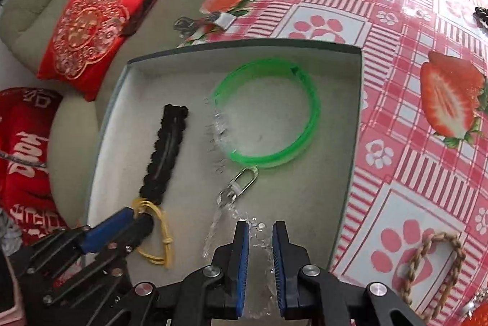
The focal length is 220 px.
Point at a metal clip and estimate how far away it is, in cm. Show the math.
Position in the image: (233, 191)
Endpoints: (218, 205), (256, 167)
Size in pixels = √((256 − 218)² + (205 − 167)²) = 54 px
Actual size ≈ 3.6 cm
Depth = focal length × actual size / size in pixels = 220 × 3.6 / 54 = 14.7 cm
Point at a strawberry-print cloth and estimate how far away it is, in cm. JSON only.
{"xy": [405, 155], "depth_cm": 12.0}
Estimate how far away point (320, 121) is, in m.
0.134
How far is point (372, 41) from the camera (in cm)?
13.6
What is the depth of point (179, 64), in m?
0.164
